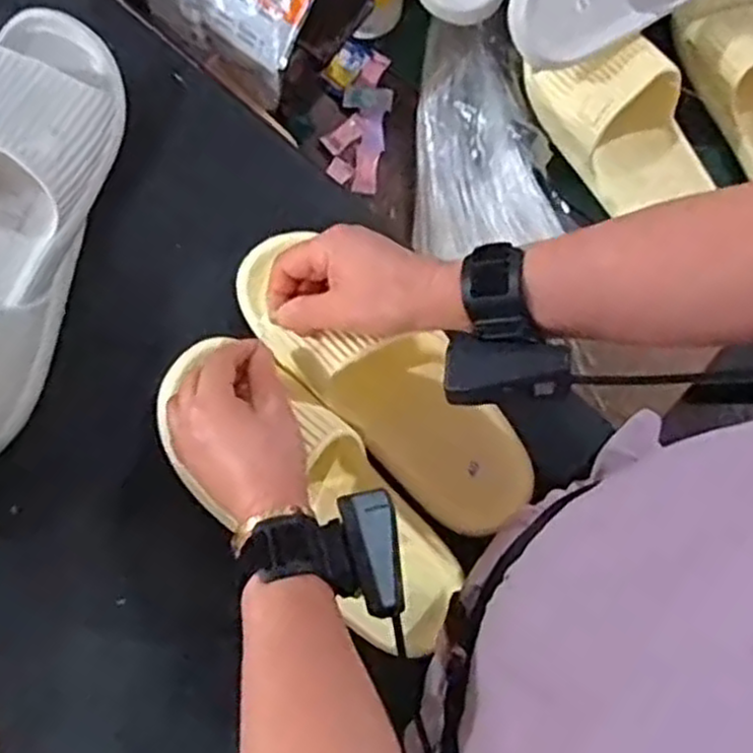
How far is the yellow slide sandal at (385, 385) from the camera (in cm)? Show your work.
Edges: (254, 247), (517, 515)
Physical size ~ 26.5 cm
Size in the image = sqrt((517 - 254)**2 + (515 - 247)**2) = 375 px
Focal length ~ 780 px
Distance from the camera = focal length * physical size / size in the image = 780 * 26.5 / 375 = 55.1 cm
